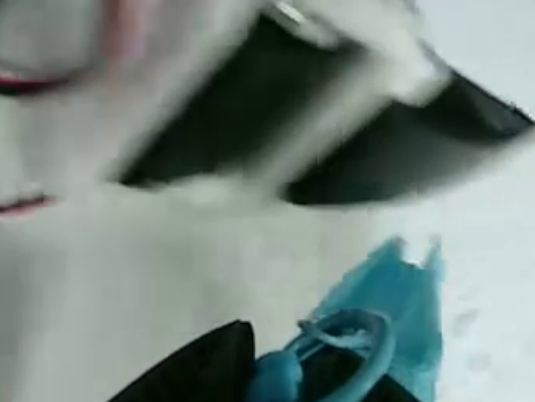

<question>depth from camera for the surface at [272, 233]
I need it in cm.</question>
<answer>Approximately 32.7 centimetres</answer>
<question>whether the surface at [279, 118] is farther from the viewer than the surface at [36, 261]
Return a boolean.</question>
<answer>False</answer>
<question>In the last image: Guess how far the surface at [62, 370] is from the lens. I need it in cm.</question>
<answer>Approximately 29.3 centimetres</answer>
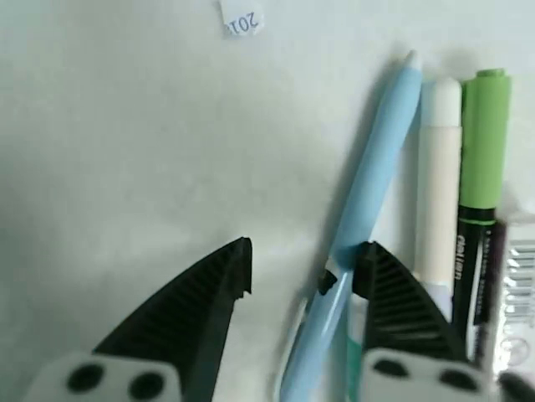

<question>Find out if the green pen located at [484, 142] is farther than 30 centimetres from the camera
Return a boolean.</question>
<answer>False</answer>
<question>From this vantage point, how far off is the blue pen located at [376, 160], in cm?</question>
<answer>Approximately 14.4 centimetres</answer>
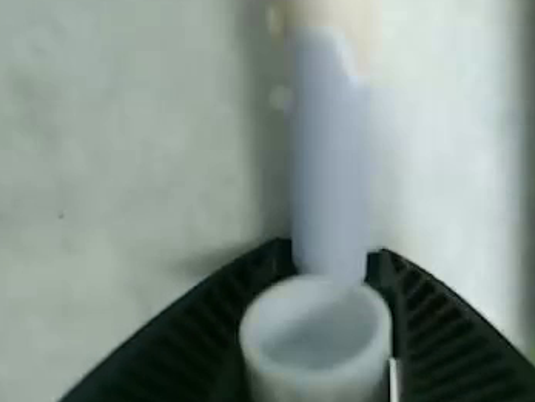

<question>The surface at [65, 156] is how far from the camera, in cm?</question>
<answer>Approximately 13.4 centimetres</answer>
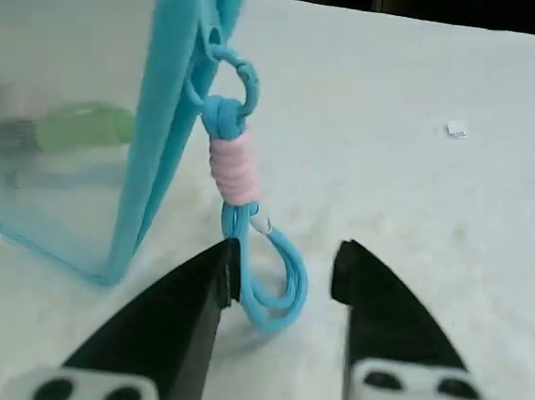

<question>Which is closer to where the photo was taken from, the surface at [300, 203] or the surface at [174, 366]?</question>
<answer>The surface at [174, 366]</answer>
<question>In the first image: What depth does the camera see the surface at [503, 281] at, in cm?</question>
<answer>Approximately 33.5 centimetres</answer>
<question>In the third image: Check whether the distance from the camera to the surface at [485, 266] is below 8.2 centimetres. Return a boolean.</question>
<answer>False</answer>
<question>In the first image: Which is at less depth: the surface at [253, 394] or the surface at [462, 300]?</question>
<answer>The surface at [253, 394]</answer>
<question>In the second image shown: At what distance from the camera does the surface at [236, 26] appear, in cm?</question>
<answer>Approximately 13.8 centimetres</answer>
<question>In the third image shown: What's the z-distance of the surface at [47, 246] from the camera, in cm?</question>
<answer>Approximately 14.2 centimetres</answer>
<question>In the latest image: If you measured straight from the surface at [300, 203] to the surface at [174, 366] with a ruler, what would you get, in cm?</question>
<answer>Approximately 18.0 centimetres</answer>
